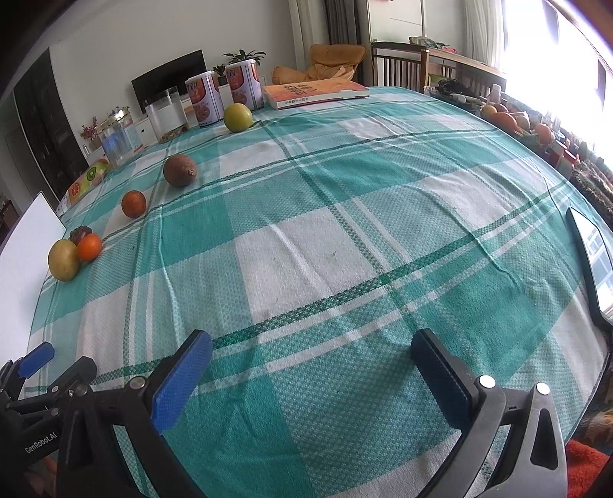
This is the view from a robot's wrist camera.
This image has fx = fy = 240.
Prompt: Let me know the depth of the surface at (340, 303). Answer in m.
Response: Approx. 0.129m.

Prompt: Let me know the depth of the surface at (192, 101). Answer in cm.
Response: Approx. 35.8cm.

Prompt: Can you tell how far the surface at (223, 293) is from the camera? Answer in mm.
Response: Approx. 141mm.

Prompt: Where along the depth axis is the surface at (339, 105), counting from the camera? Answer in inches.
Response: Approx. 14.5in.

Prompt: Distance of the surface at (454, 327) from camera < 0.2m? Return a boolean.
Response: True

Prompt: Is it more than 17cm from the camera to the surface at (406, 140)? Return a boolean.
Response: True

